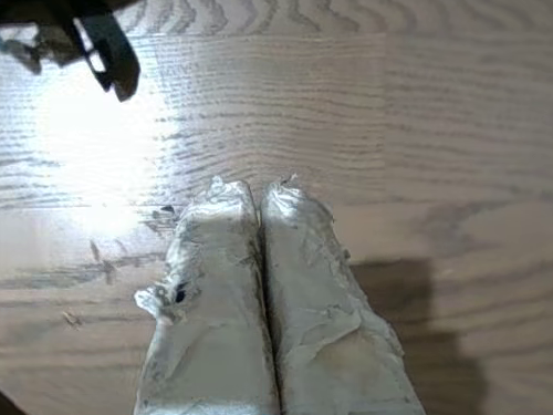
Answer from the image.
The camera sees the surface at (475, 177) at a depth of 566 mm.
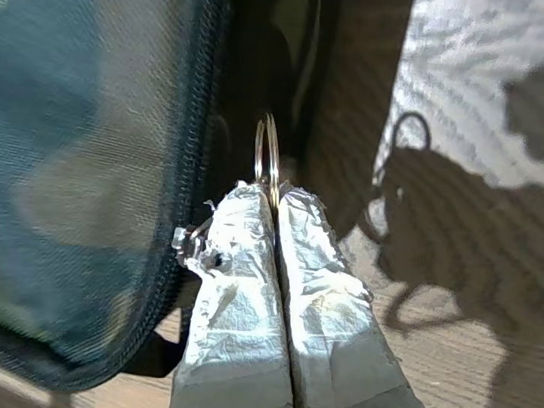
The camera sees the surface at (85, 208) at a depth of 135 mm.
